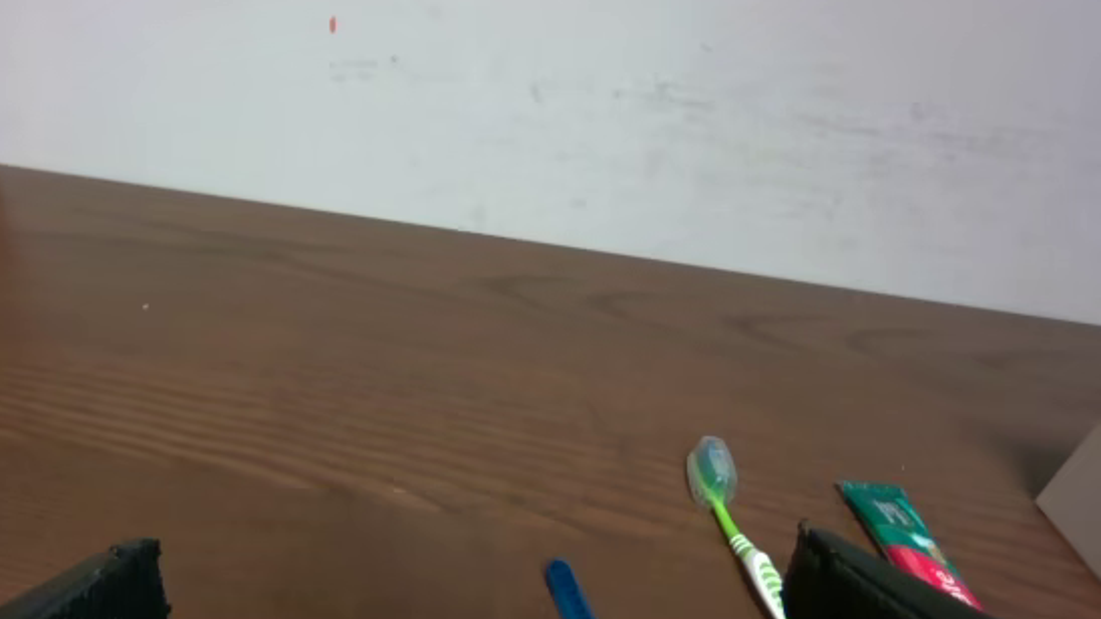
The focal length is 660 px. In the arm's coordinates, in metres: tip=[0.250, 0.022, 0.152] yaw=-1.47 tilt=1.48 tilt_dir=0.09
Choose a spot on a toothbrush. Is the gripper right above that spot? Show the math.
Toothbrush: at (710, 465)
Spot straight below the gripper: below the image
Gap right in the image ≈ 0.149 m
Gap up in the image ≈ 0.194 m
Image right, in the arm's axes = (cos(yaw), sin(yaw)) = (cos(-1.47), sin(-1.47)) = (0.101, -0.995)
Image up, in the arm's axes = (-sin(yaw), cos(yaw)) = (0.995, 0.101)
Move = gap right × image right + gap up × image up = 0.149 × (0.101, -0.995) + 0.194 × (0.995, 0.101) = (0.208, -0.129) m
New position = tip + move = (0.250, 0.022) + (0.208, -0.129) = (0.458, -0.107) m
Length of the move = √(0.208² + (-0.129)²) = 0.245 m
Lined up (within 0.02 m)? 0.245 ≥ 0.02, so no
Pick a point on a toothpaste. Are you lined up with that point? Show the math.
Toothpaste: at (881, 505)
Spot straight below the gripper: below the image
Gap right in the image ≈ 0.242 m
Gap up in the image ≈ 0.183 m
Image right, in the arm's axes = (cos(yaw), sin(yaw)) = (cos(-1.47), sin(-1.47)) = (0.101, -0.995)
Image up, in the arm's axes = (-sin(yaw), cos(yaw)) = (0.995, 0.101)
Move = gap right × image right + gap up × image up = 0.242 × (0.101, -0.995) + 0.183 × (0.995, 0.101) = (0.207, -0.222) m
New position = tip + move = (0.250, 0.022) + (0.207, -0.222) = (0.457, -0.200) m
Length of the move = √(0.207² + (-0.222)²) = 0.304 m
Lined up (within 0.02 m)? 0.304 ≥ 0.02, so no
